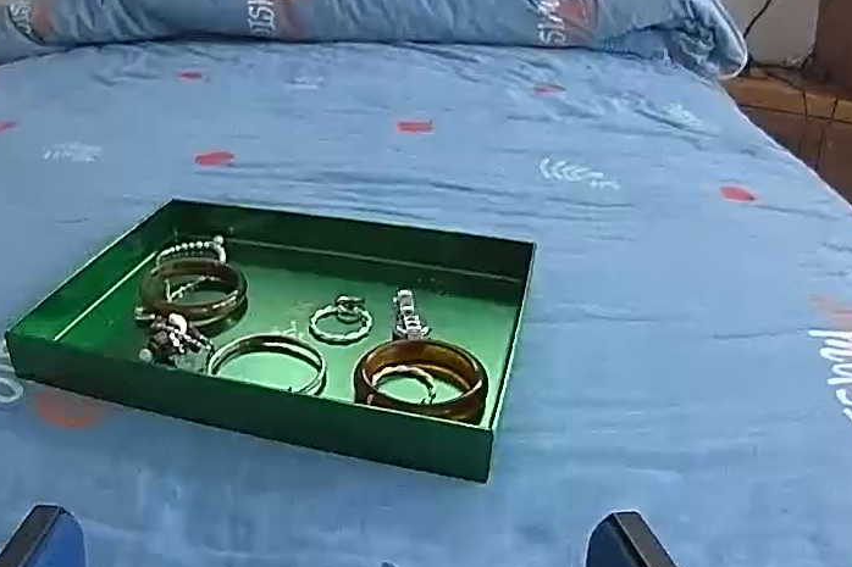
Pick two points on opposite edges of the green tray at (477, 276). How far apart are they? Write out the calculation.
Actual size: about 30.5 cm
Edges: (71, 276), (511, 364)
Size in pixels = sqrt((511 - 71)^2 + (364 - 276)^2) = 449 px
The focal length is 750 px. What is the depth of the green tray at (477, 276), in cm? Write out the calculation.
Depth = focal length * actual size / size in pixels = 750 * 30.5 / 449 = 50.9 cm
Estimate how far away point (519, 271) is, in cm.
54.2
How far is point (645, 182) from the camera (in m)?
0.75
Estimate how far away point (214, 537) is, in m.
0.34
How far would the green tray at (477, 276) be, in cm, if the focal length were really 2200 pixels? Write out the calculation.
Depth = focal length * actual size / size in pixels = 2200 * 30.5 / 449 = 149.4 cm
